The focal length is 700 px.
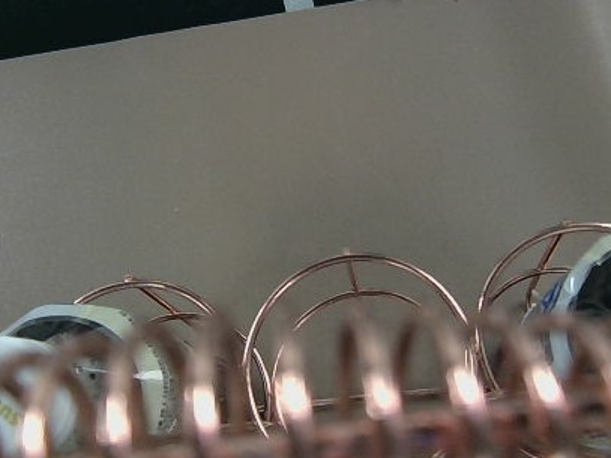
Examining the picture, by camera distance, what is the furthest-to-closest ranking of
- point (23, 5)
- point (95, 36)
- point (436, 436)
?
point (95, 36) > point (23, 5) > point (436, 436)

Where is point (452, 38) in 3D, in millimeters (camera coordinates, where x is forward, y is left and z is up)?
(433, -92, 119)

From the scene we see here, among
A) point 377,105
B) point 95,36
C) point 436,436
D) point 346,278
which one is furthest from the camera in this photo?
point 95,36

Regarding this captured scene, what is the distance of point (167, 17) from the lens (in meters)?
0.497

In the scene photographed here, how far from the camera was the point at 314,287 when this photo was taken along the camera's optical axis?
0.390 meters

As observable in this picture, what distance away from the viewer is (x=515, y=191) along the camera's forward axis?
393mm

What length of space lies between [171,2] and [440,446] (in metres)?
0.427

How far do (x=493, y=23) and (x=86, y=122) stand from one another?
0.865 feet

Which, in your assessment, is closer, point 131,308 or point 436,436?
point 436,436

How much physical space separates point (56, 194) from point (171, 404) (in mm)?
243

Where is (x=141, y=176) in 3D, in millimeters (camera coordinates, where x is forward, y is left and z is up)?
(428, 99, 32)

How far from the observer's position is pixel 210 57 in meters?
0.452

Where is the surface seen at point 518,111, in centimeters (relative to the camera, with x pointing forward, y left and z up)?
(41.0, -12.6, 6.9)

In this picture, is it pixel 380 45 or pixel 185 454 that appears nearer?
pixel 185 454

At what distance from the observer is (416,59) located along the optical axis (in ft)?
1.414

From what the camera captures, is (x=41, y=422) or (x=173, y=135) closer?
(x=41, y=422)

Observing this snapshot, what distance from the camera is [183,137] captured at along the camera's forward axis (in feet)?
1.423

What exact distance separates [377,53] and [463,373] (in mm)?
335

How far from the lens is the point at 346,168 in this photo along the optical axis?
41.2 centimetres

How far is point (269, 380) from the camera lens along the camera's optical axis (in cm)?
36.8

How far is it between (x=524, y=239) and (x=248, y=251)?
0.509 feet

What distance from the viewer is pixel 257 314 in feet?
1.275

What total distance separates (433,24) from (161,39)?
177 millimetres
